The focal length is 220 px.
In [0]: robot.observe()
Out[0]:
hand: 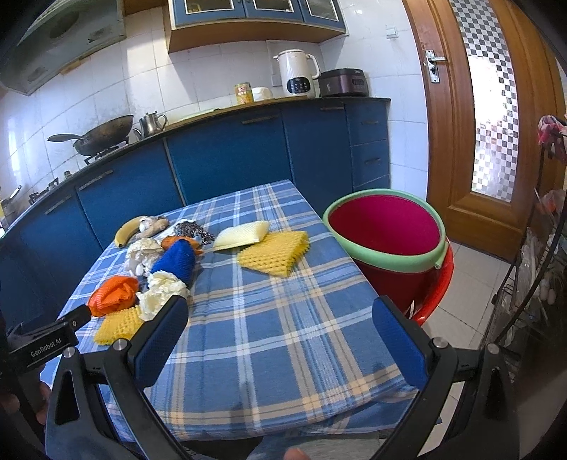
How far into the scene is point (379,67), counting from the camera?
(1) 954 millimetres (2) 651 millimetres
1
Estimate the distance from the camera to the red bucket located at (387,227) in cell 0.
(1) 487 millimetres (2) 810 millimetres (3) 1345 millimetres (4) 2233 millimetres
1
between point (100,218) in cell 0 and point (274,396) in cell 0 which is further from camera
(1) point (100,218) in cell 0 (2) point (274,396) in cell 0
1
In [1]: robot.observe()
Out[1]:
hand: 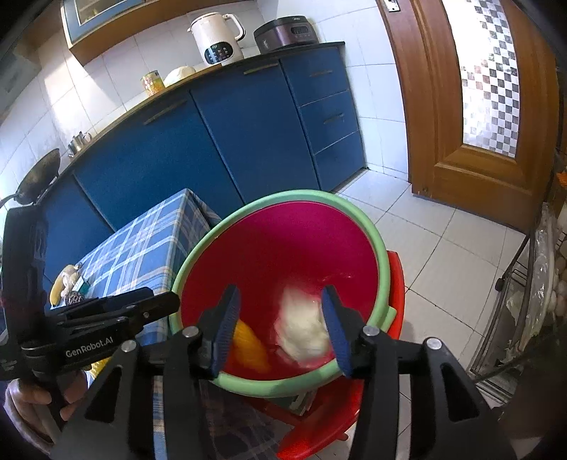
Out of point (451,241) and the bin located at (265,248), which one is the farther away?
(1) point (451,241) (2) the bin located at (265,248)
1
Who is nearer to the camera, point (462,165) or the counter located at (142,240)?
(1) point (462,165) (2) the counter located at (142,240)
2
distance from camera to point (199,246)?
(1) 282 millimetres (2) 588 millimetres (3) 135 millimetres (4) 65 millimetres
1
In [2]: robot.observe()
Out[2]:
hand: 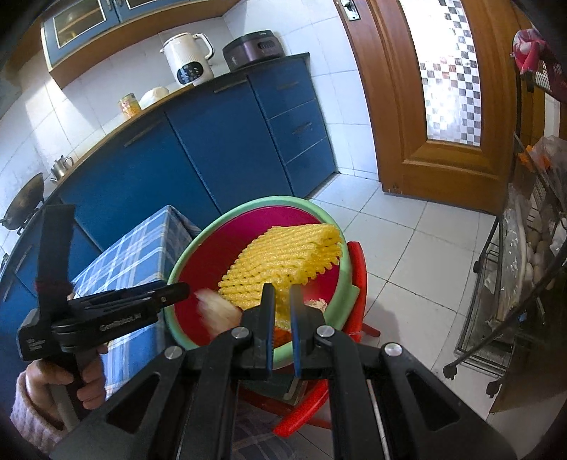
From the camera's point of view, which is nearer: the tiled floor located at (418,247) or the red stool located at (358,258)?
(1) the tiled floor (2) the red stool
2
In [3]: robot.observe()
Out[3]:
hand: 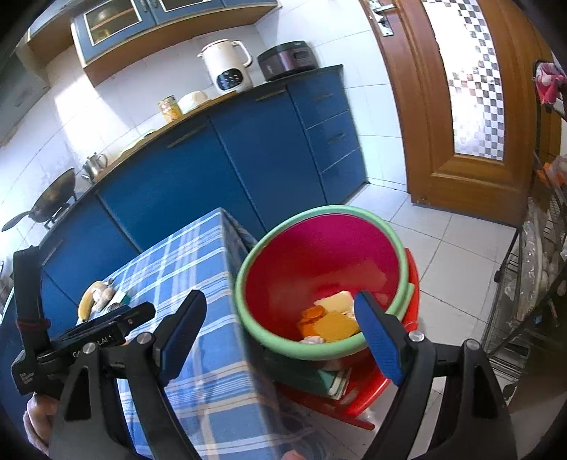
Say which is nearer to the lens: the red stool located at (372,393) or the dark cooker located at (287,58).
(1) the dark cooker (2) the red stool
2
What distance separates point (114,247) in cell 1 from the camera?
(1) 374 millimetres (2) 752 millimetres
1
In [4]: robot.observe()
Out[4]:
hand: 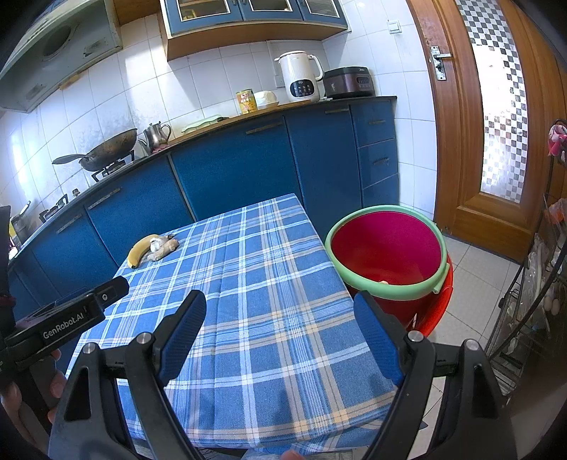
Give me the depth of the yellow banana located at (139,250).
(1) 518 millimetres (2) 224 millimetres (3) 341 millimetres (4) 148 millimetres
1
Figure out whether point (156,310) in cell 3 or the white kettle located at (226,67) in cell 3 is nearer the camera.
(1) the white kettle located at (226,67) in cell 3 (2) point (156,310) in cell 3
2
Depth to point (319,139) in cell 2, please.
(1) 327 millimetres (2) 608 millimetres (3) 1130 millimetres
3
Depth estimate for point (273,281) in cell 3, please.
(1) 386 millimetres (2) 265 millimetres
1
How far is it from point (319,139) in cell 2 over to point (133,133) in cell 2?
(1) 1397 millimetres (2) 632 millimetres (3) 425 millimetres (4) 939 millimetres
4
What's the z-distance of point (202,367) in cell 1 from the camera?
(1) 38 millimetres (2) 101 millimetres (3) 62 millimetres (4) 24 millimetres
3
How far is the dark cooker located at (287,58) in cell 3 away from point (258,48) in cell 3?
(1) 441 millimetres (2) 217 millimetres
1
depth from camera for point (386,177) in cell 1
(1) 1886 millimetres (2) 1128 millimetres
2
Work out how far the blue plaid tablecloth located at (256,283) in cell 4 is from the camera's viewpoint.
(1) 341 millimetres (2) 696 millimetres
1
